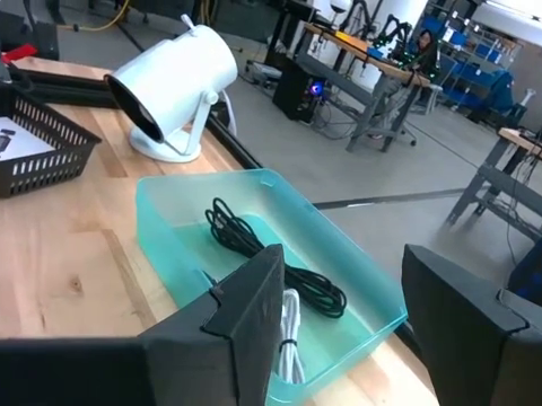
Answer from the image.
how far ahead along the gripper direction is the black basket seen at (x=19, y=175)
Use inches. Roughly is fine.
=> That'd be 10 in.
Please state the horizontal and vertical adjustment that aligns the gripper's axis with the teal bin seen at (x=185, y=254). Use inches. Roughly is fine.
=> The sideways and vertical offset from the gripper's axis to the teal bin seen at (x=185, y=254) is 5 in to the left and 4 in down.
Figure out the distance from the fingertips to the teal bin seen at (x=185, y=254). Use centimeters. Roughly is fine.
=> About 23 cm.
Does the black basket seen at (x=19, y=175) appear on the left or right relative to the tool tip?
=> Left, no doubt.
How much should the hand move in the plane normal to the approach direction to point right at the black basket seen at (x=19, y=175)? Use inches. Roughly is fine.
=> Move the gripper 12 in to the left and 2 in down.
